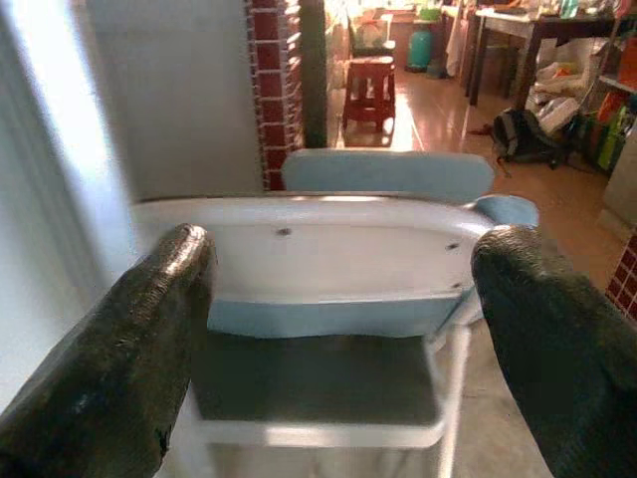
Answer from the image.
the surface at x=258, y=123/the surface at x=450, y=333 closer to camera: The surface at x=450, y=333.
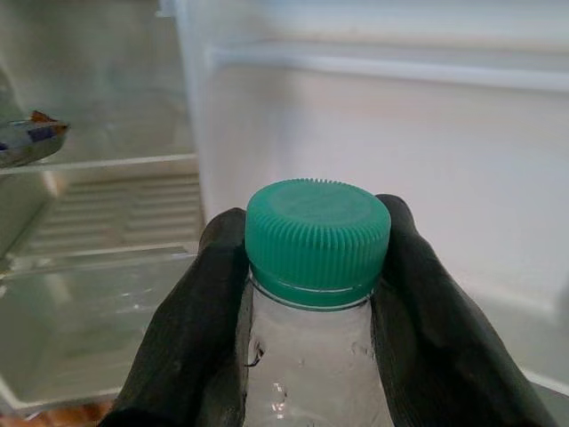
the surface at x=488, y=133/the surface at x=229, y=65 closer to camera: The surface at x=488, y=133.
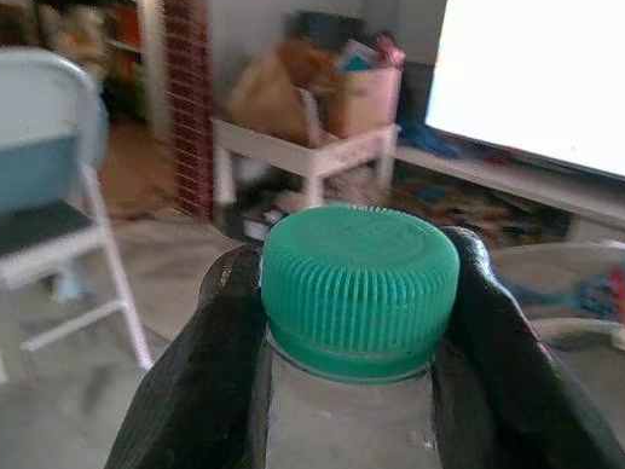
the green cap at x=362, y=283/the surface at x=44, y=128 closer to camera: The green cap at x=362, y=283.
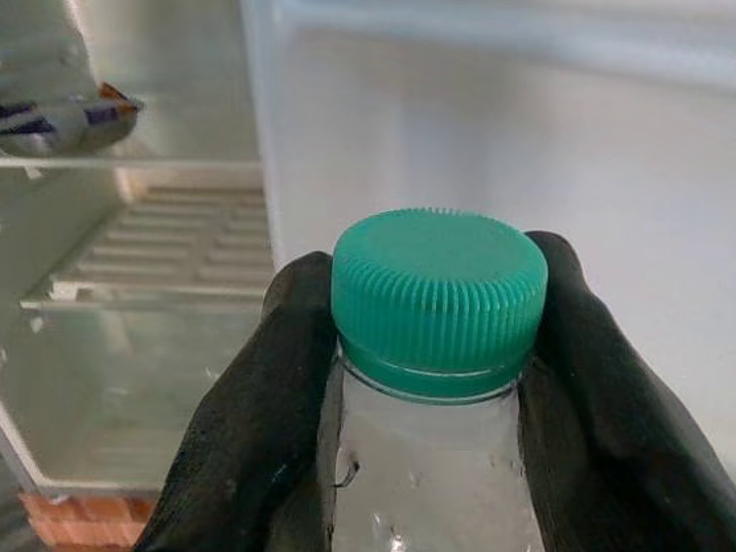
the surface at x=163, y=194/the green cap at x=438, y=297 closer to camera: The green cap at x=438, y=297.
